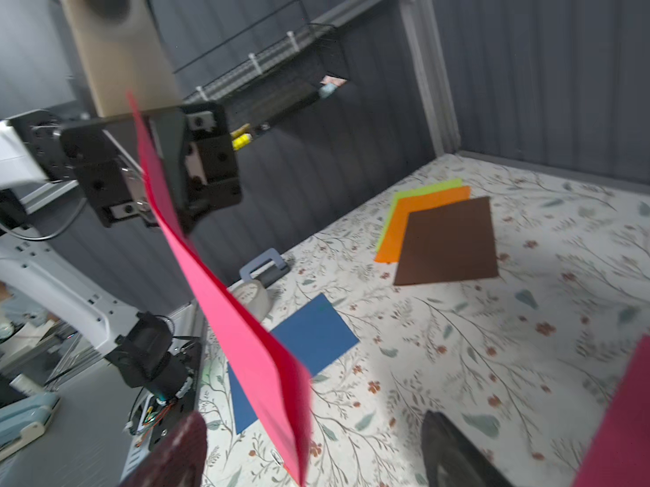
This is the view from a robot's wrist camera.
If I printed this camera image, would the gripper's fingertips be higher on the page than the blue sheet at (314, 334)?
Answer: no
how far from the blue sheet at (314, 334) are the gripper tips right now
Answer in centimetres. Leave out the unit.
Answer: 39.9
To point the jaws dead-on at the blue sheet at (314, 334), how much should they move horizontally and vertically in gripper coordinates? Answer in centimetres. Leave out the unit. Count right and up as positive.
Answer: (-0.8, -23.1)
